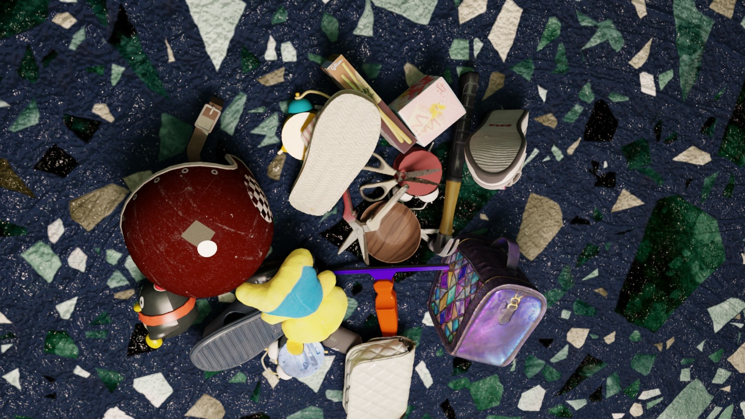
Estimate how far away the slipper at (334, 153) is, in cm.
89.9
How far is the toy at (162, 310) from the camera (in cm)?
92.9
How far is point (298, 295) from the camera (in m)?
0.883
